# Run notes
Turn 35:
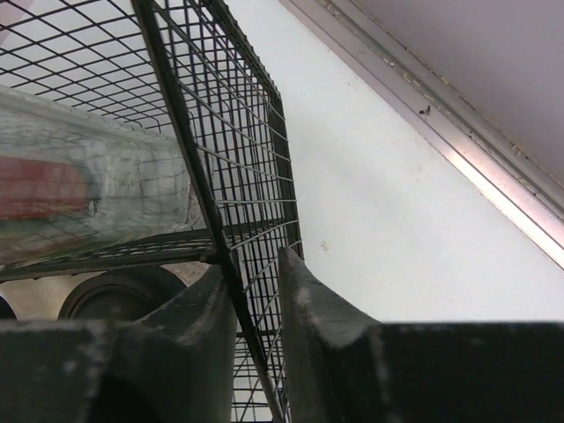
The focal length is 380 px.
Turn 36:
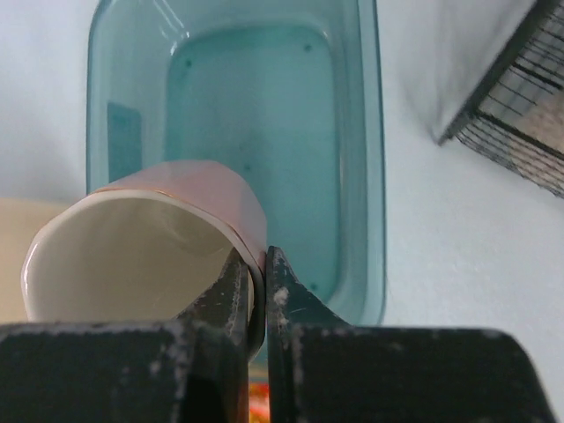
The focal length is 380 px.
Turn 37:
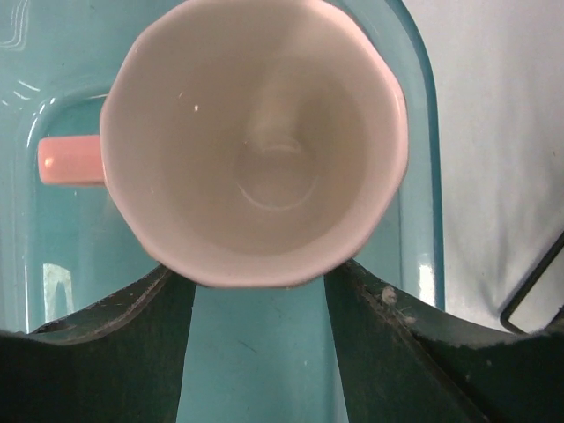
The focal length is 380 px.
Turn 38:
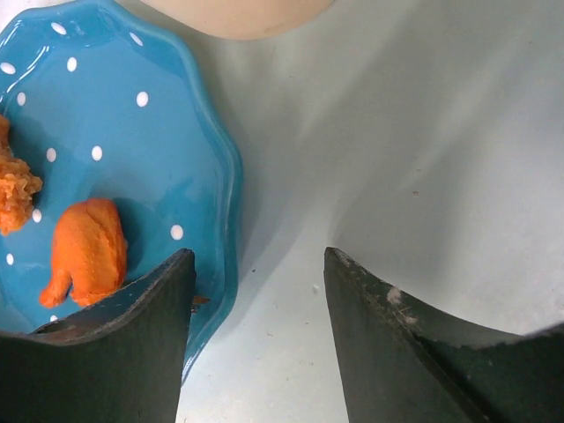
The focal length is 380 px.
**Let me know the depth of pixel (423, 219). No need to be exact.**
Roughly 14 centimetres.

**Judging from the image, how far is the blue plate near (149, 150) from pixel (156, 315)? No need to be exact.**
Around 11 centimetres, point to point.

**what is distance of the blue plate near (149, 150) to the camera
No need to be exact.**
Depth: 18 centimetres.

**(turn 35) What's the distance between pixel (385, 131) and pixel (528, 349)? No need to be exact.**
My estimate is 26 centimetres.

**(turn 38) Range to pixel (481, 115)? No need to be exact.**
13 centimetres, roughly.

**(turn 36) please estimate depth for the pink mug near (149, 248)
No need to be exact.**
17 centimetres from the camera.

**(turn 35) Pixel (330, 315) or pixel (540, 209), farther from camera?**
The more distant is pixel (540, 209).

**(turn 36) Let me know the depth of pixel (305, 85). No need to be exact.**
Looks like 38 centimetres.

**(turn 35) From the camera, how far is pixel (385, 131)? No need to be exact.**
Approximately 28 centimetres.

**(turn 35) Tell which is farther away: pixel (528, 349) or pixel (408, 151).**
That's pixel (408, 151).

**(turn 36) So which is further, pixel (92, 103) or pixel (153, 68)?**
The more distant is pixel (153, 68).

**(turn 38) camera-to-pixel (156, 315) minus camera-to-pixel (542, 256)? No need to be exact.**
Roughly -4 centimetres.

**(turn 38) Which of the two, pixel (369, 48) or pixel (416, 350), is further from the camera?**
Pixel (369, 48) is farther.

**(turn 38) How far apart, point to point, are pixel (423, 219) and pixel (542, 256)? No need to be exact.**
roughly 4 centimetres

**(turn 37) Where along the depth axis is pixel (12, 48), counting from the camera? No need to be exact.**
23 centimetres from the camera.

